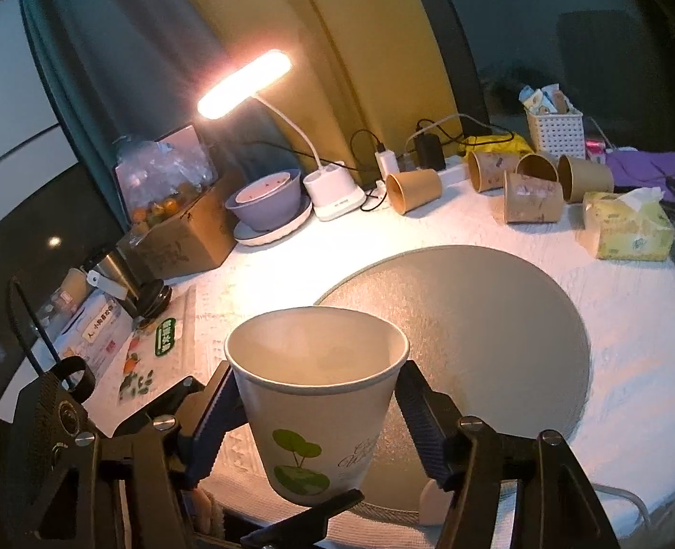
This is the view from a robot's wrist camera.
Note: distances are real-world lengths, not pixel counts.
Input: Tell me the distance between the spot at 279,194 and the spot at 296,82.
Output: 21.5 centimetres.
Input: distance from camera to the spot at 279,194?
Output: 51.6 centimetres.
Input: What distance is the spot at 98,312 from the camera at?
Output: 40.7 centimetres.
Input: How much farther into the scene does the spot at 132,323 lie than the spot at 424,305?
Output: 17.4 centimetres.
